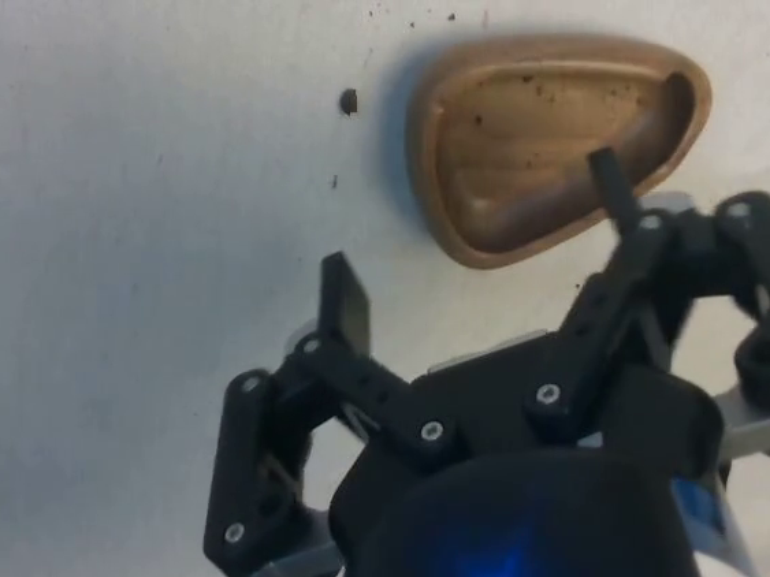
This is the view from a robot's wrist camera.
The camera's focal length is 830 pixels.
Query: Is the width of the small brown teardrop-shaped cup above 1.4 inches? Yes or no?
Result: yes
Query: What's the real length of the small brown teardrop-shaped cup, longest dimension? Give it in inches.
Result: 3.7 inches
